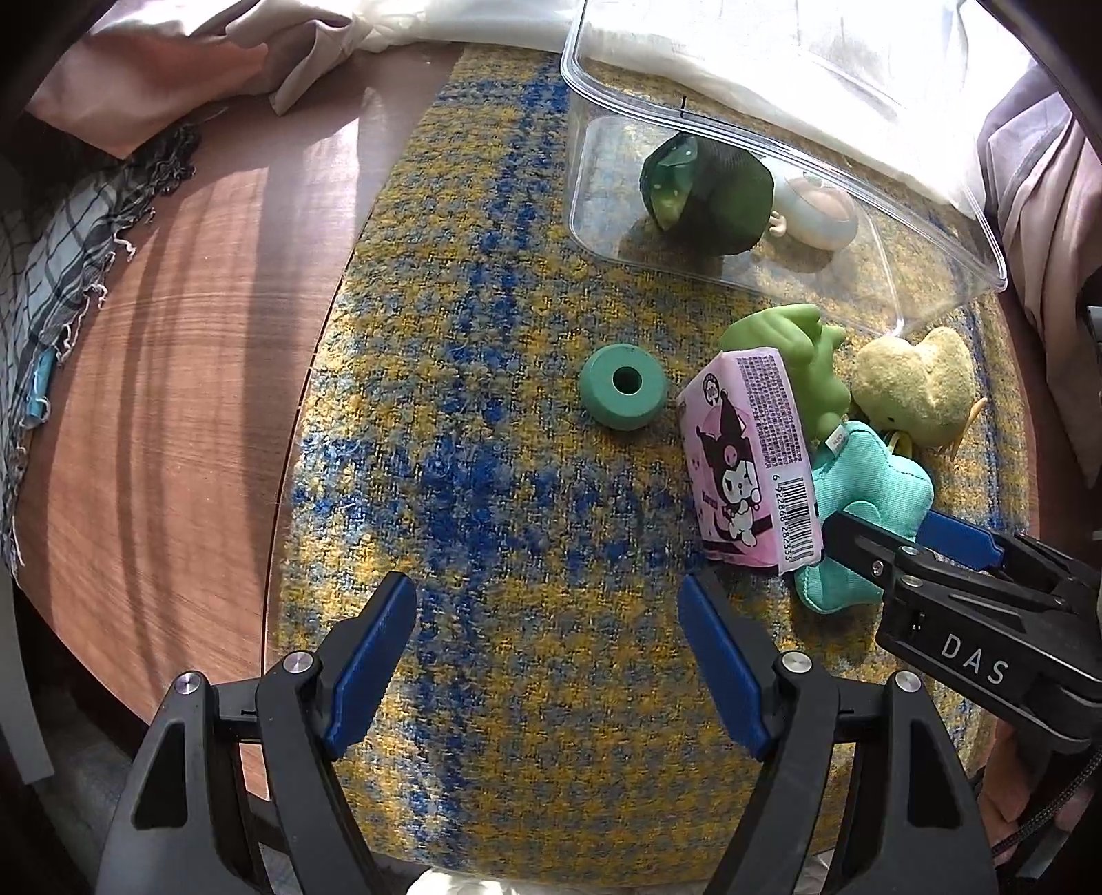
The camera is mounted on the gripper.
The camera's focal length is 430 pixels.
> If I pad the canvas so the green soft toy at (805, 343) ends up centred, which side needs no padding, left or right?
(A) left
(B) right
(A)
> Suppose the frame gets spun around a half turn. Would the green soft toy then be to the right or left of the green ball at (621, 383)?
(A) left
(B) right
(A)
